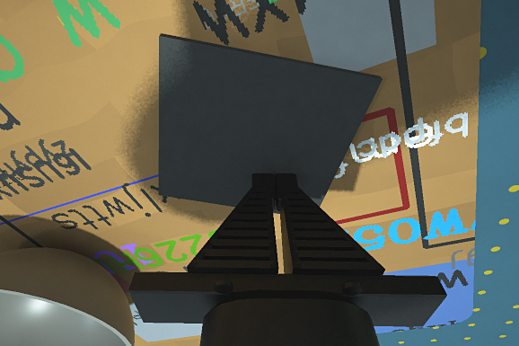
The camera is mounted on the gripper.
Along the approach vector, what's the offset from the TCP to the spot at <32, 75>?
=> 0.006 meters
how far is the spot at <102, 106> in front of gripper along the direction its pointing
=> 0.005 meters
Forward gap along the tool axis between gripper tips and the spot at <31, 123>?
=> 0.006 meters
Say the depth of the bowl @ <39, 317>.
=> 0.193 meters
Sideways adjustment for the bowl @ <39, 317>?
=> Left by 0.152 meters
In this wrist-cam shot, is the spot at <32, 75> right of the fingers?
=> Nope
